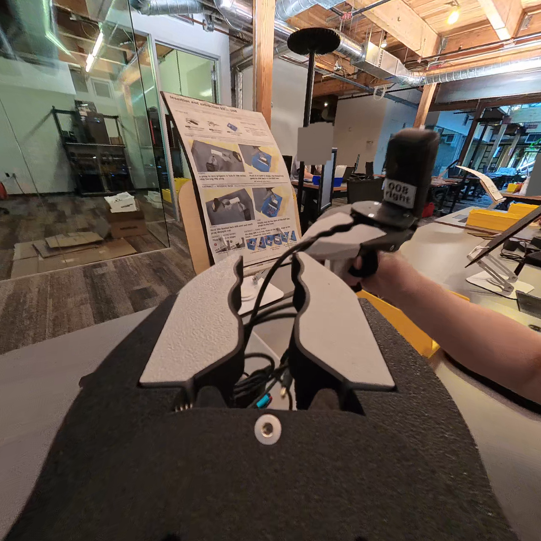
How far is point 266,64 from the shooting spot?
2.665 meters

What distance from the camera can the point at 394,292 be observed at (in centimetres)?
29.2

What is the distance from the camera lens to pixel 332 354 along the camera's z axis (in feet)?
0.230

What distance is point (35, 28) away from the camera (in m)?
3.692

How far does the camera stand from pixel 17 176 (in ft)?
14.705

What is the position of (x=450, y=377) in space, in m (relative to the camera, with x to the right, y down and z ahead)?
(0.382, 0.227, 0.481)

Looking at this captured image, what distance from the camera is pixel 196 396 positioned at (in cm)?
6.3

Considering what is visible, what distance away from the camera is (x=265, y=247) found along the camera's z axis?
0.607 metres

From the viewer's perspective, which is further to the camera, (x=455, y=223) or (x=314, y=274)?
(x=455, y=223)

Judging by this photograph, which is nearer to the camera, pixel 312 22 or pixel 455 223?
pixel 455 223

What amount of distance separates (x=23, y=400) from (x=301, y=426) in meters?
0.577

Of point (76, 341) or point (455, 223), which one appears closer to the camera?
point (76, 341)

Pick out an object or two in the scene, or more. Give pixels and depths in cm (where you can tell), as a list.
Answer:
- yellow bin [395,319]
- instruction board [234,181]: 55.0 cm
- cable [263,288]
- teal connector [263,403]
- metal plug [283,390]: 42.3 cm

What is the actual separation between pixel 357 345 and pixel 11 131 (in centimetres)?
684.5

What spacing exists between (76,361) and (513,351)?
0.735 metres

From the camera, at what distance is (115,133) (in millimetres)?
4802

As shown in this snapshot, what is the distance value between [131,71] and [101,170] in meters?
2.309

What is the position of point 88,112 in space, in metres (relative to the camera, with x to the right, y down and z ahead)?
(-3.652, -3.171, 4.557)
